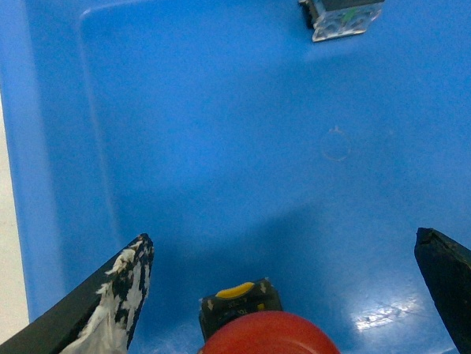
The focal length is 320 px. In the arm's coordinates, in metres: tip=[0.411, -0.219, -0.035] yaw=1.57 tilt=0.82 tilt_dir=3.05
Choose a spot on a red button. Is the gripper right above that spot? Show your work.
Red button: pixel (273, 337)
Where the gripper would land: (268, 253)
Gap right in the image ≈ -0.007 m
Gap up in the image ≈ -0.021 m
Image right, in the arm's axes = (cos(yaw), sin(yaw)) = (cos(1.57), sin(1.57)) = (0.001, 1.000)
Image up, in the arm's axes = (-sin(yaw), cos(yaw)) = (-1.000, 0.001)
Move = gap right · image right + gap up · image up = -0.007 · (0.001, 1.000) + (-0.021) · (-1.000, 0.001) = (0.021, -0.007) m
Goal = tip + move = (0.411, -0.219) + (0.021, -0.007) = (0.432, -0.226) m
Length of the move = √(0.021² + (-0.007)²) = 0.022 m
Lined up (within 0.02 m)? 0.022 ≥ 0.02, so no
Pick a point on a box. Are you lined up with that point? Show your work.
Box: pixel (196, 132)
Where the gripper would land: (268, 253)
Gap right in the image ≈ -0.033 m
Gap up in the image ≈ 0.058 m
Image right, in the arm's axes = (cos(yaw), sin(yaw)) = (cos(1.57), sin(1.57)) = (0.001, 1.000)
Image up, in the arm's axes = (-sin(yaw), cos(yaw)) = (-1.000, 0.001)
Move = gap right · image right + gap up · image up = -0.033 · (0.001, 1.000) + 0.058 · (-1.000, 0.001) = (-0.058, -0.033) m
Goal = tip + move = (0.411, -0.219) + (-0.058, -0.033) = (0.353, -0.252) m
Length of the move = √((-0.058)² + (-0.033)²) = 0.067 m
Lined up (within 0.02 m)? 0.067 ≥ 0.02, so no
